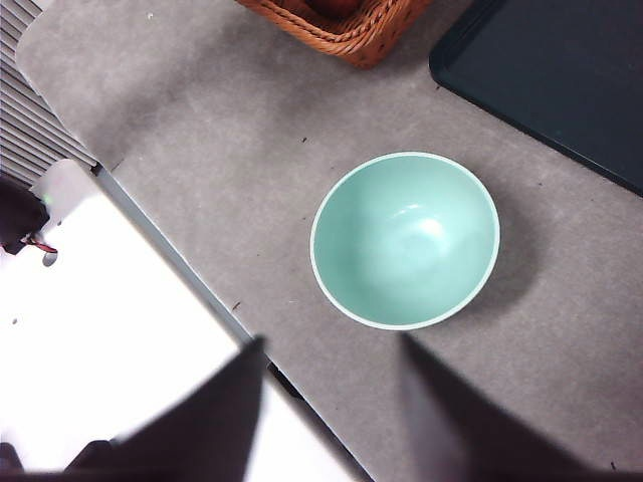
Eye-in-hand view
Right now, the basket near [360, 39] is twenty-nine centimetres from the gripper tips.
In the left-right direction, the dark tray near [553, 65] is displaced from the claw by seventeen centimetres to the right.
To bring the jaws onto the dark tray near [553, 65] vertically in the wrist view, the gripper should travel seven centimetres up.
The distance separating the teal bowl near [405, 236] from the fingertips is twenty-three centimetres.
